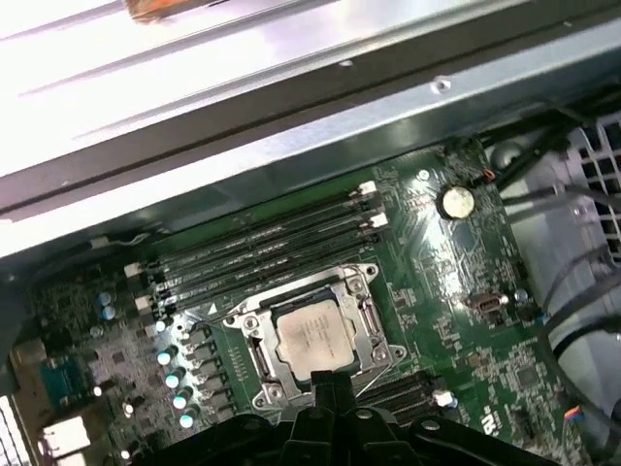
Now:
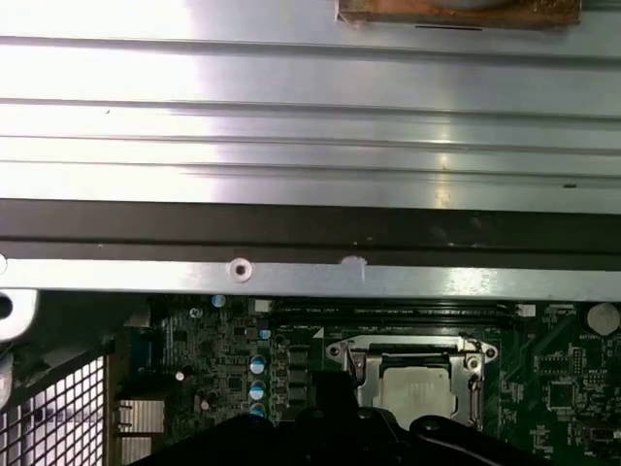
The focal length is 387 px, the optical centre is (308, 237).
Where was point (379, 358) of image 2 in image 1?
[268, 311]
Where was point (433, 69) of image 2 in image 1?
[239, 38]
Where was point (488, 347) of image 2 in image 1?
[367, 266]
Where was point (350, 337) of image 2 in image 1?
[240, 302]
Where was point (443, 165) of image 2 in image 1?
hidden
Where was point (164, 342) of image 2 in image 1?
[79, 367]
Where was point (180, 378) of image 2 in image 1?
[99, 392]
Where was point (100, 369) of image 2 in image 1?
[8, 408]
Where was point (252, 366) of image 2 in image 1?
[159, 359]
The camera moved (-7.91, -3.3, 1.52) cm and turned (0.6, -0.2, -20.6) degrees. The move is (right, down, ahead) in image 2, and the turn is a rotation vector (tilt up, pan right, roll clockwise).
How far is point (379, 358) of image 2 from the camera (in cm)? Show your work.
In image 1: (268, 311)
Lens distortion: small
With the camera's turn undone = (268, 311) rotated by (-0.6, 0.2, 20.6) degrees = (245, 296)
Parallax in x = 245 - 379 = -134 px
Pixels from centre = 245 - 308 = -63 px
Depth = (focal length * move right - pixels from centre * move ahead) / parallax = (387 * (-7.91) - (-63) * 1.52) / (-134) = (-3061.17 - (-95.76)) / (-134) = -2965.41 / (-134) = 22.1 cm
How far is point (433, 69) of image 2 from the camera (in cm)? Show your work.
In image 1: (239, 38)
Lens distortion: small
With the camera's turn undone = (239, 38) rotated by (-0.6, 0.2, 20.6) degrees = (314, 32)
Parallax in x = 314 - 433 = -119 px
Pixels from centre = 314 - 308 = 6 px
Depth = (focal length * move right - pixels from centre * move ahead) / parallax = (387 * (-7.91) - 6 * 1.52) / (-119) = (-3061.17 - 9.12) / (-119) = -3070.29 / (-119) = 25.8 cm
